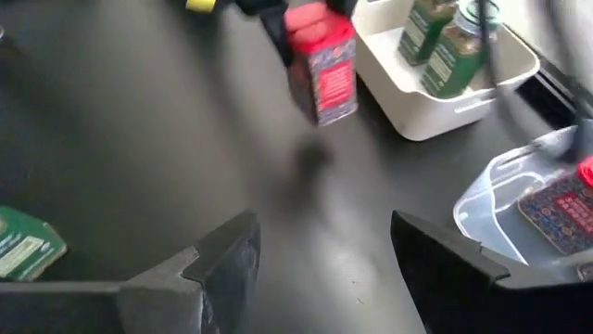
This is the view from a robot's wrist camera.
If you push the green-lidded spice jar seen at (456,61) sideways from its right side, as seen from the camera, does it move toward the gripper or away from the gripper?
toward the gripper

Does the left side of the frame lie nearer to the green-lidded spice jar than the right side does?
no

